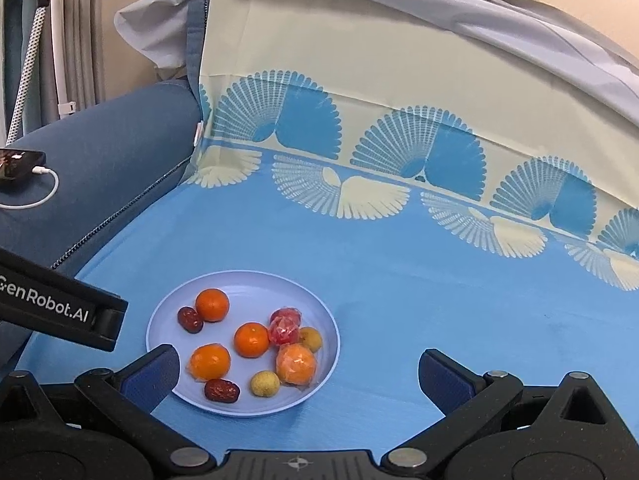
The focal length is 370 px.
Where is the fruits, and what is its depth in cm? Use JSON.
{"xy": [253, 347], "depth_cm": 36.4}
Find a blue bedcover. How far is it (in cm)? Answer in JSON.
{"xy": [451, 327], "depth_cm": 43.9}
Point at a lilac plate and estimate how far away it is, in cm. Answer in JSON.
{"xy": [276, 290], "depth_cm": 44.5}
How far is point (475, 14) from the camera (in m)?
0.524
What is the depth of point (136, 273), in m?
0.455
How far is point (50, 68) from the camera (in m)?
0.675
